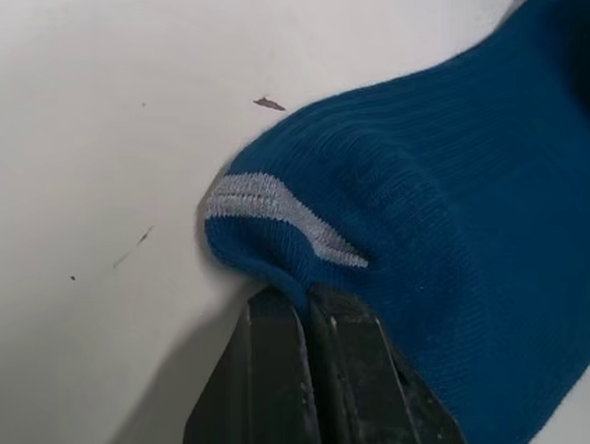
Q1. Which is the more distant of the surface at (263, 25) and the surface at (17, 222)? Tell me briefly.
A1. I'd go with the surface at (263, 25).

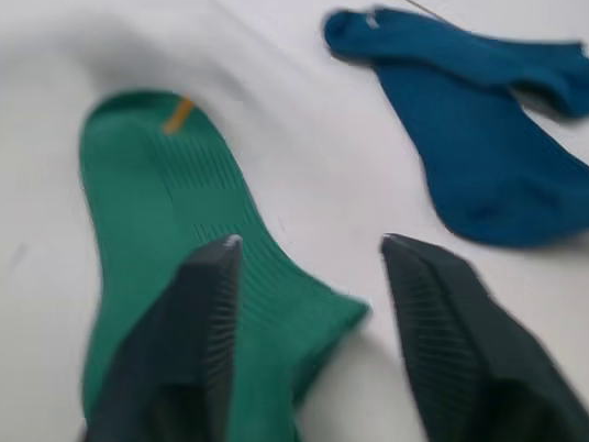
Q2. Which is the more distant of the surface at (258, 72) and the surface at (449, 313)? Tell me briefly.
A2. I'd go with the surface at (258, 72).

